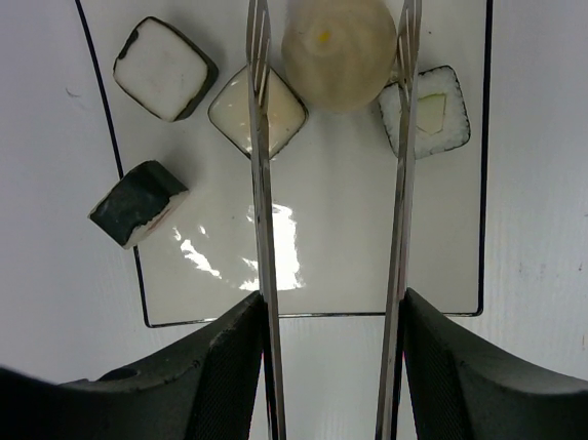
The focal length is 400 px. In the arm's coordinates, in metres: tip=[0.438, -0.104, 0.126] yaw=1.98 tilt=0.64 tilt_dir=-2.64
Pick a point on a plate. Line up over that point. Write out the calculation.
Plate: pixel (334, 174)
Going straight down, the gripper lands at: (343, 237)
Error right in the image ≈ -0.005 m
Error up in the image ≈ 0.038 m
Image right, in the arm's axes = (cos(yaw), sin(yaw)) = (cos(1.98), sin(1.98)) = (-0.398, 0.917)
Image up, in the arm's axes = (-sin(yaw), cos(yaw)) = (-0.917, -0.398)
Move = error right × image right + error up × image up = -0.005 × (-0.398, 0.917) + 0.038 × (-0.917, -0.398) = (-0.033, -0.020) m
Target = tip + move = (0.438, -0.104) + (-0.033, -0.020) = (0.405, -0.124) m
Distance to move = √((-0.033)² + (-0.020)²) = 0.039 m
Lined up already (within 0.02 m)? 0.039 ≥ 0.02, so no
